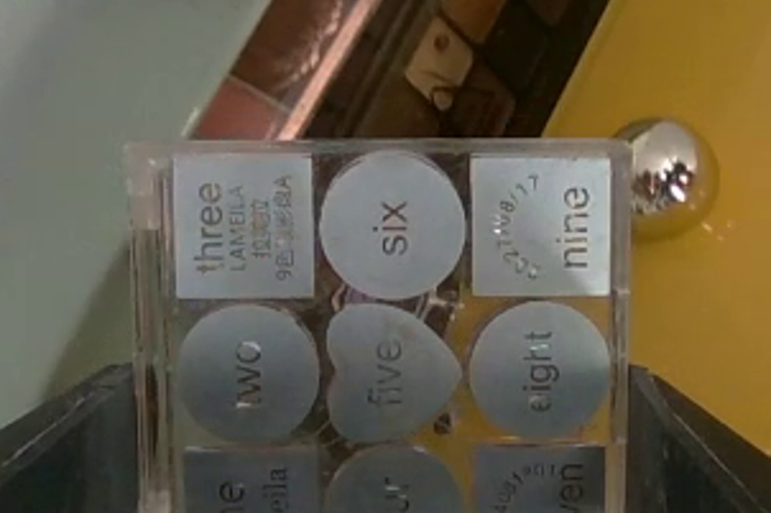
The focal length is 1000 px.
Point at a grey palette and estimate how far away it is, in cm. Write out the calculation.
Position in the image: (379, 264)
Endpoints: (139, 369), (624, 362)
Span in pixels = √((624 − 139)² + (369 − 362)²) = 485 px
Actual span ≈ 6.6 cm
Distance from the camera = focal length × actual span ÷ span in pixels = 1000 × 6.6 ÷ 485 = 13.6 cm
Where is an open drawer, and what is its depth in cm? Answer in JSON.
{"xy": [62, 223], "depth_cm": 18.4}
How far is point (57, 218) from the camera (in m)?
0.186
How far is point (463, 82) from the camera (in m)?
0.262
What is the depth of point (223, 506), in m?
0.135
